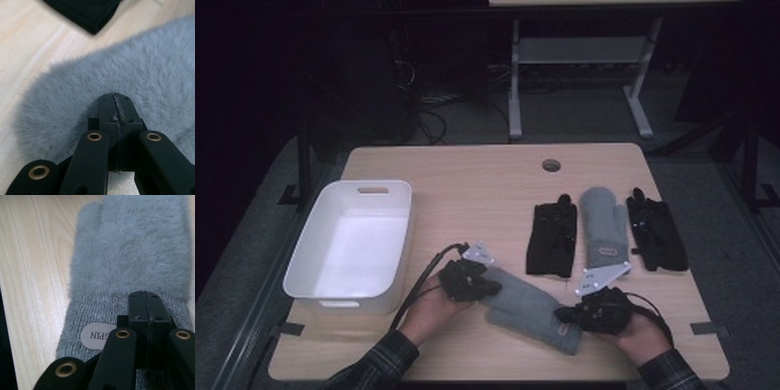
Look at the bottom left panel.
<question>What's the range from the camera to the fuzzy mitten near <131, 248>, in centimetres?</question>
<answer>Approx. 13.0 centimetres.</answer>
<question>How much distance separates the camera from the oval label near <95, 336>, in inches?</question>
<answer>Approx. 3.6 inches.</answer>
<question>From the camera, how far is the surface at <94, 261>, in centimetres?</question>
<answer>Approx. 13.0 centimetres.</answer>
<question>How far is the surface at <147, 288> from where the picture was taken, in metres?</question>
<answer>Approx. 0.110 metres.</answer>
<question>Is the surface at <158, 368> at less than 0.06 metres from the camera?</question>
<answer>No.</answer>
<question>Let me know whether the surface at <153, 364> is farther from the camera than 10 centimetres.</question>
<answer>No.</answer>
